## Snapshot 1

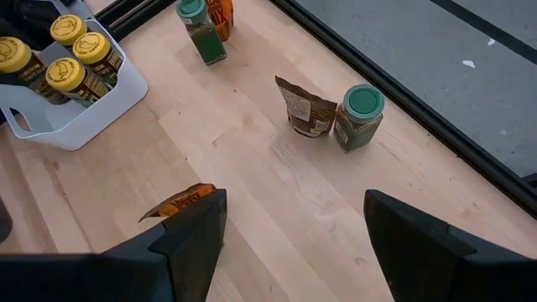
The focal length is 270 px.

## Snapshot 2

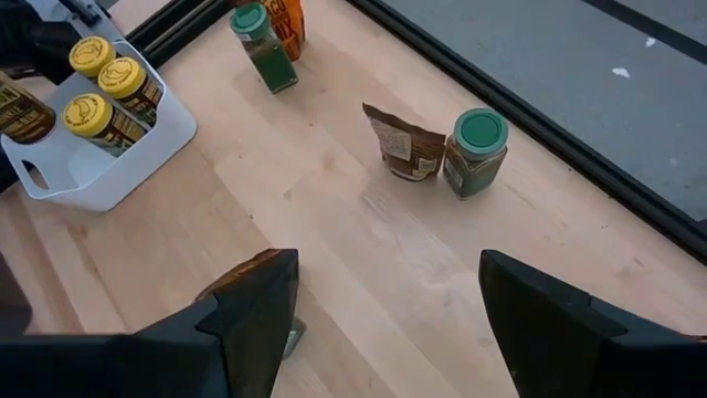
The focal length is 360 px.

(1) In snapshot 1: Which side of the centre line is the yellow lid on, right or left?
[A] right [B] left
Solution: [B] left
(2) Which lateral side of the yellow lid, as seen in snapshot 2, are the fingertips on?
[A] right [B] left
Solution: [A] right
